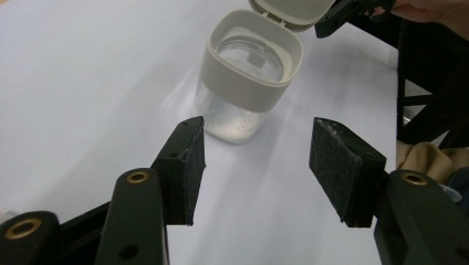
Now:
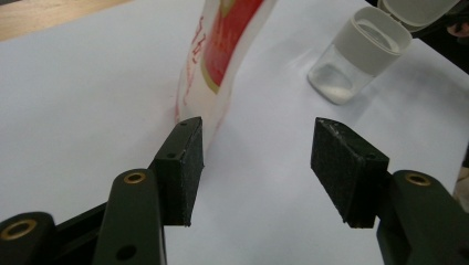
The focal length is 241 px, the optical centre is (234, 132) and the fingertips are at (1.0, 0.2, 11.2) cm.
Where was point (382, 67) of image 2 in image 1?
[274, 100]
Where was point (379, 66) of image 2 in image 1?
[270, 100]
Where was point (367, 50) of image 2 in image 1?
[244, 86]
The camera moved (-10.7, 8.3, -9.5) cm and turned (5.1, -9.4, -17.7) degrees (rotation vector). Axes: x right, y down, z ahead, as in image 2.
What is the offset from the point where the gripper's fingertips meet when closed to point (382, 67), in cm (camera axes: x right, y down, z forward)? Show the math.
Same point in image 1: (274, 100)
Lens distortion: small
With the camera's turn undone = (274, 100) rotated by (-5.1, 9.4, 17.7) degrees = (320, 141)
Parallax in y = 141 - 67 = 74 px
Pixels from centre = 141 - 132 = 9 px
Depth = (focal length * move down - pixels from centre * move ahead) / parallax = (241 * 8.3 - 9 * (-9.5)) / 74 = (2000.3 - (-85.5)) / 74 = 2085.8 / 74 = 28.2 cm
Right of the camera ≈ 17.5 cm
Down from the camera ≈ -7.7 cm
Offset = (right, down, depth) - fingertips = (17.5, -7.7, 28.2) - (1.0, 0.2, 11.2) = (16.5, -7.9, 17.0) cm
Is that point where the fingertips would close? no
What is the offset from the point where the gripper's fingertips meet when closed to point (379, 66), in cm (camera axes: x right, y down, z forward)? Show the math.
Same point in image 1: (270, 100)
Lens distortion: small
With the camera's turn undone = (270, 100) rotated by (-5.1, 9.4, 17.7) degrees = (316, 140)
Parallax in y = 140 - 66 = 74 px
Pixels from centre = 140 - 132 = 8 px
Depth = (focal length * move down - pixels from centre * move ahead) / parallax = (241 * 8.3 - 8 * (-9.5)) / 74 = (2000.3 - (-76)) / 74 = 2076.3 / 74 = 28.1 cm
Right of the camera ≈ 17.1 cm
Down from the camera ≈ -7.8 cm
Offset = (right, down, depth) - fingertips = (17.1, -7.8, 28.1) - (1.0, 0.2, 11.2) = (16.1, -8.0, 16.9) cm
Is that point where the fingertips would close? no
